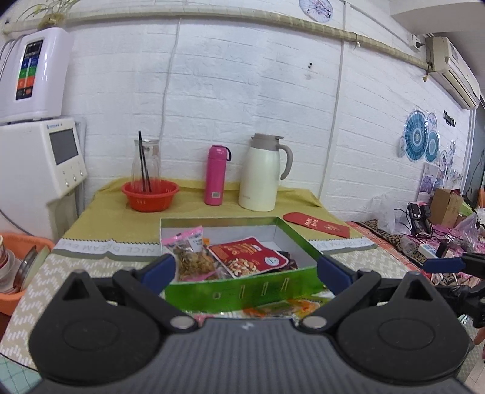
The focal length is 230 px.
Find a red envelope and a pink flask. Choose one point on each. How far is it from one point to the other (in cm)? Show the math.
Red envelope: at (297, 218), depth ≈ 74.6 cm
Pink flask: at (219, 153), depth ≈ 71.6 cm
Offset in the image plane ≈ 33.1 cm
Depth offset = 74.6 - 71.6 = 3.0 cm
Total distance = √(offset in the image plane² + depth offset²) = √(33.1² + 3.0²) = 33.2 cm
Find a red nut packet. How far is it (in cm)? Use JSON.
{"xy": [245, 257], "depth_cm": 40.8}
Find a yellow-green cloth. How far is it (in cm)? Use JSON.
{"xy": [108, 218], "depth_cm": 53.1}
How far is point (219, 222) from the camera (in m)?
0.492
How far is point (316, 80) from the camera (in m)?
0.791
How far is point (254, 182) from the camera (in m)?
0.748
